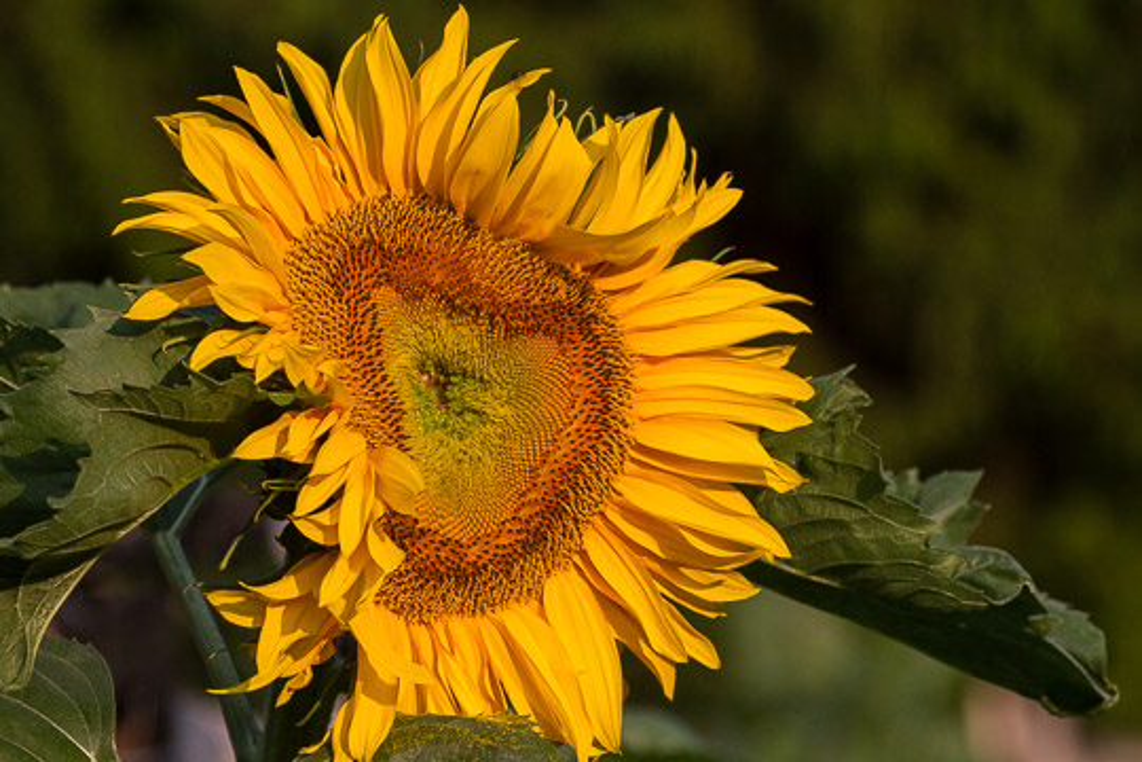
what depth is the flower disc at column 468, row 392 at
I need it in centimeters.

81 centimeters

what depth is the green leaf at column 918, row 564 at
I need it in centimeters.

83 centimeters

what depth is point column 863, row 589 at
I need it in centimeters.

85 centimeters

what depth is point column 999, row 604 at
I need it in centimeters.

82 centimeters

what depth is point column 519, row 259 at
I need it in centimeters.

81 centimeters

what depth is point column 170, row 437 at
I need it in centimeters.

74 centimeters

